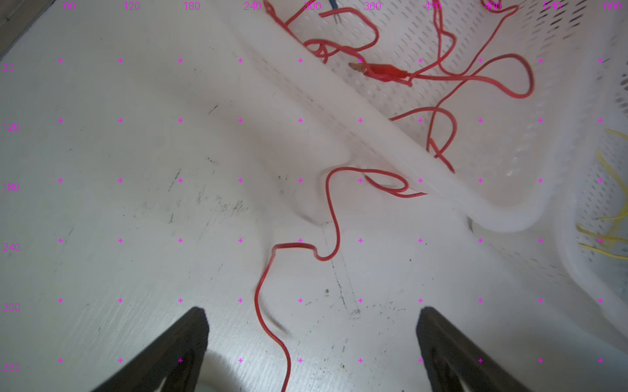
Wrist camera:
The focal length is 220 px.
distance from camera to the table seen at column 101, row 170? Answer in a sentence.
Judging by eye, the table seen at column 101, row 170 is 173 mm from the camera.

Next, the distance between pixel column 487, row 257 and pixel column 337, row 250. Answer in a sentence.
The vector from pixel column 487, row 257 to pixel column 337, row 250 has a length of 180 mm.

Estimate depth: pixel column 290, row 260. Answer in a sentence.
The camera sees pixel column 290, row 260 at a depth of 199 mm.

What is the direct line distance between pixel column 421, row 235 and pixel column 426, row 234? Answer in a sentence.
The distance separating pixel column 421, row 235 and pixel column 426, row 234 is roughly 5 mm.

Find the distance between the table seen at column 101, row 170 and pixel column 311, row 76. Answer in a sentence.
The table seen at column 101, row 170 and pixel column 311, row 76 sit about 183 mm from each other.

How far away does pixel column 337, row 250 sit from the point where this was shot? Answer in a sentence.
Looking through the camera, pixel column 337, row 250 is about 210 mm away.

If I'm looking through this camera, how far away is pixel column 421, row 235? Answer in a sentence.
Pixel column 421, row 235 is at a depth of 232 mm.

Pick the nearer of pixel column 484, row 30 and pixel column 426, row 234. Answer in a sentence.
Of pixel column 484, row 30 and pixel column 426, row 234, nearest the camera position is pixel column 426, row 234.

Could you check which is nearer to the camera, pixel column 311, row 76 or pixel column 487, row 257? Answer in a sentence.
Of pixel column 311, row 76 and pixel column 487, row 257, the one in front from the camera's view is pixel column 311, row 76.

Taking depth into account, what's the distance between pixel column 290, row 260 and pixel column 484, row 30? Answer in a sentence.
As the crow flies, pixel column 290, row 260 to pixel column 484, row 30 is 350 mm.

